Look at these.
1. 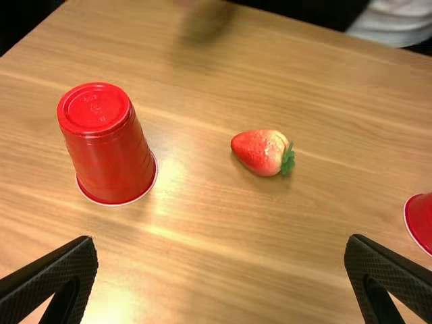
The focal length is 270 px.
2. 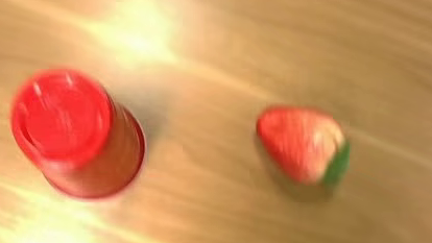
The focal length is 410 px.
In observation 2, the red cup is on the left.
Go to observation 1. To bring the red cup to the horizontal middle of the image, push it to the right.
